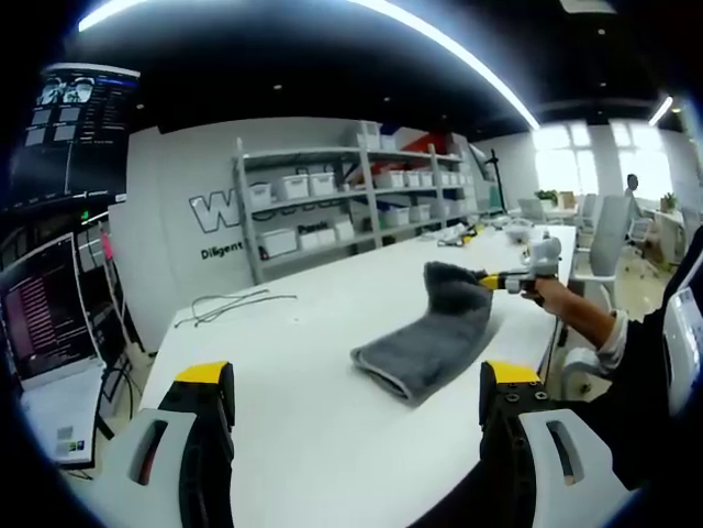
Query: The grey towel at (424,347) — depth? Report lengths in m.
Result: 0.38 metres.
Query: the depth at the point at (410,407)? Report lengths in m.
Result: 0.28 metres.
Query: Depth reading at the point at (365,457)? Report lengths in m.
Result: 0.21 metres.
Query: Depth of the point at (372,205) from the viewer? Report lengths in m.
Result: 2.83 metres.
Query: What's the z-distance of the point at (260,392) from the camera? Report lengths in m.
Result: 0.36 metres.
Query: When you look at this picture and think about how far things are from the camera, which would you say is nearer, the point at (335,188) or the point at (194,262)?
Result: The point at (194,262).
